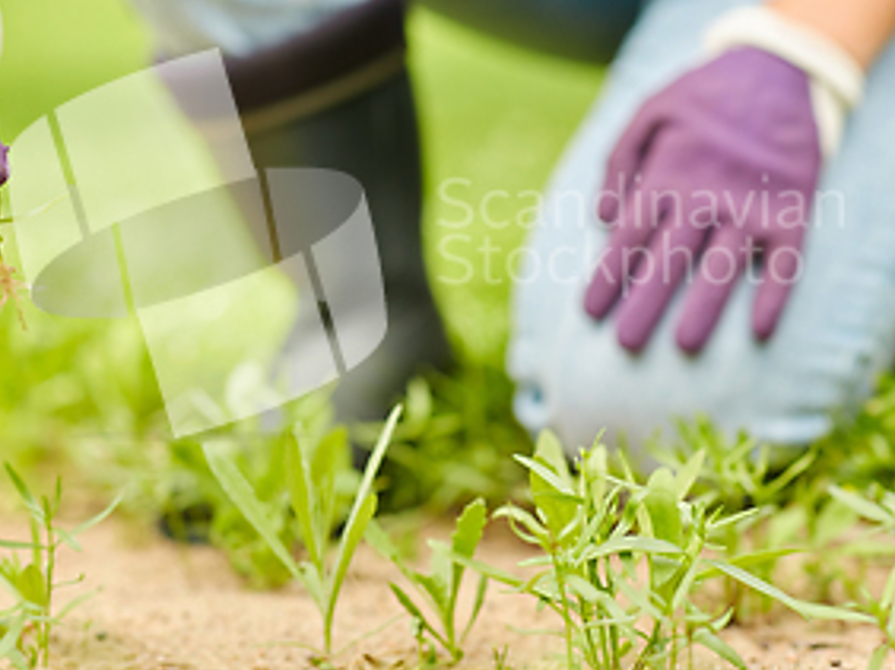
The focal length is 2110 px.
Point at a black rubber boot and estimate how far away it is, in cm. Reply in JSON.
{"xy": [366, 144], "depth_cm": 125.6}
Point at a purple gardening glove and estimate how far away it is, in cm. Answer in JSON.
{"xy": [709, 198], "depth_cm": 116.7}
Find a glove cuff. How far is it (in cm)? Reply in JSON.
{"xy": [804, 55], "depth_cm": 118.9}
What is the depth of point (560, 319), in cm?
122.5
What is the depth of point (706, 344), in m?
1.184
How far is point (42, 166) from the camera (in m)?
0.970
